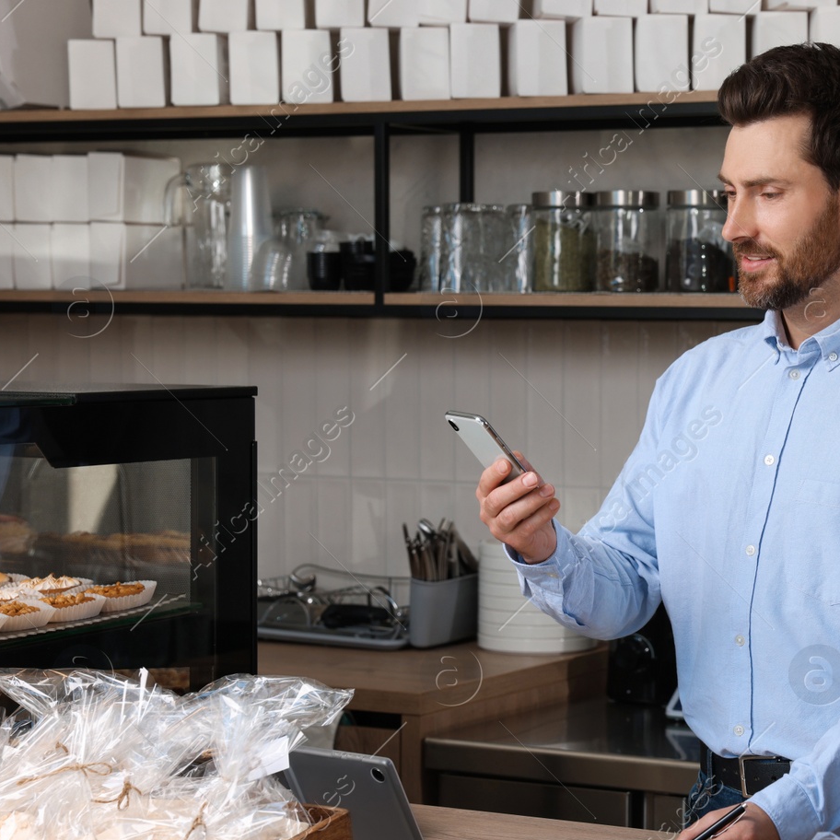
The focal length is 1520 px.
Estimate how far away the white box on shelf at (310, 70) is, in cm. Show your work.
Endpoints: (306, 28), (306, 103)
True span ≈ 15.1 cm
Apparent span = 103 - 28 = 75 px
Distance = focal length × true span / apparent span = 1520 × 15.1 / 75 = 306.0 cm
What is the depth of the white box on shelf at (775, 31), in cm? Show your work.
Endpoints: (750, 33), (808, 33)
True span ≈ 10.3 cm
Apparent span = 808 - 750 = 58 px
Distance = focal length × true span / apparent span = 1520 × 10.3 / 58 = 269.9 cm
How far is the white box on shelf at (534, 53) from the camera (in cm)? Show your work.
Endpoints: (537, 19), (537, 96)
True span ≈ 14.6 cm
Apparent span = 96 - 19 = 77 px
Distance = focal length × true span / apparent span = 1520 × 14.6 / 77 = 288.2 cm
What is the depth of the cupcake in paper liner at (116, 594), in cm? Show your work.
Endpoints: (85, 592), (156, 583)
True span ≈ 8.1 cm
Apparent span = √((156 - 85)² + (592 - 583)²) = 72 px
Distance = focal length × true span / apparent span = 1520 × 8.1 / 72 = 171.0 cm
